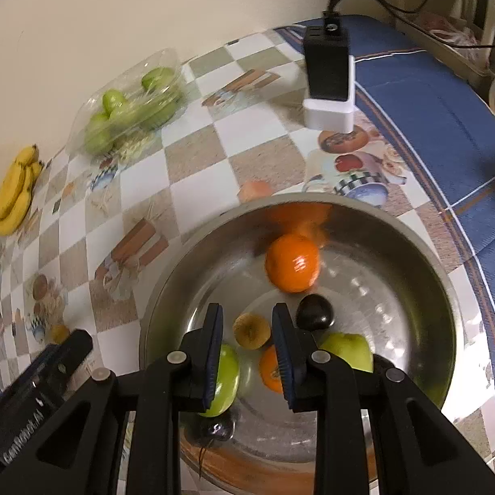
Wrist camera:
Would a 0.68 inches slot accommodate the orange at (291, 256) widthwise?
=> No
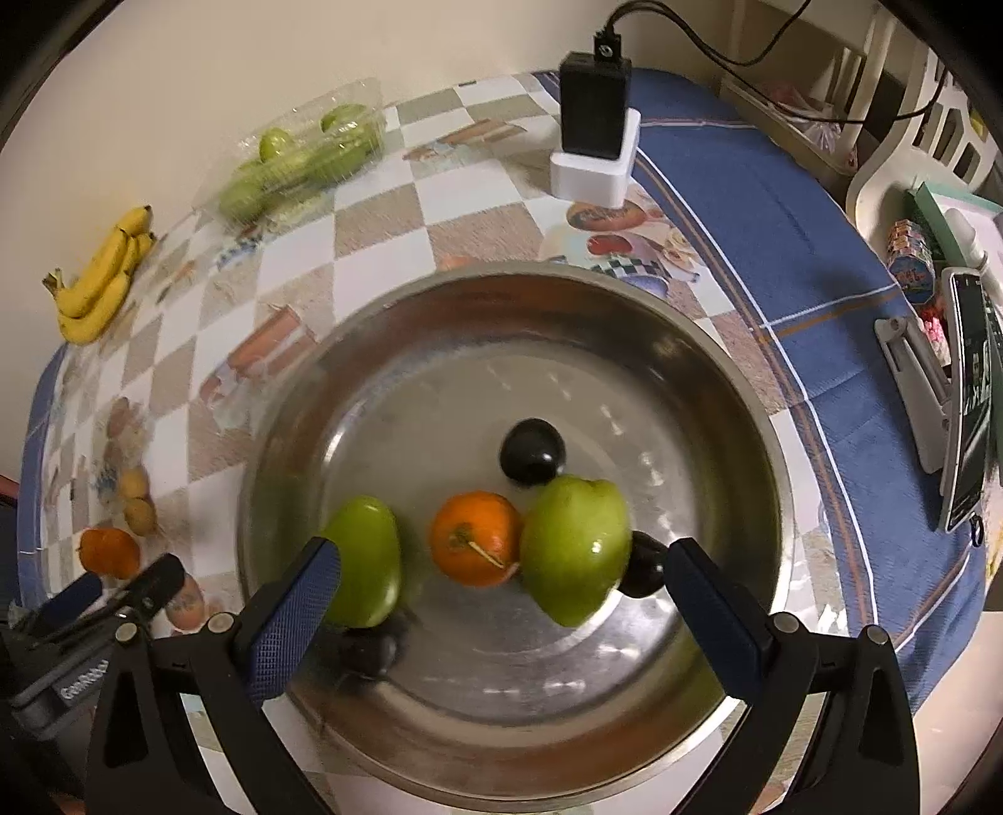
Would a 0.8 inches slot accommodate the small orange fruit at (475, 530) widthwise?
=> No
